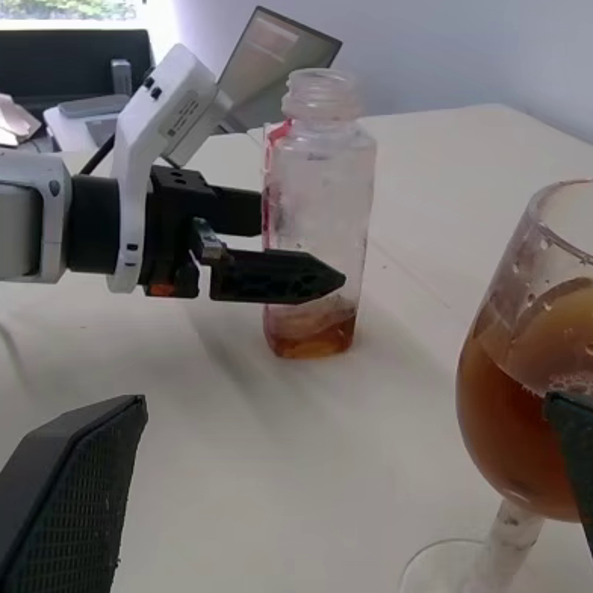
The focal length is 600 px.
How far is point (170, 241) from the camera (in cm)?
31.4
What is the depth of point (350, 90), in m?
0.295
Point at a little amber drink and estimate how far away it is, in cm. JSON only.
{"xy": [307, 329], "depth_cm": 35.3}
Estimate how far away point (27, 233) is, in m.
0.286
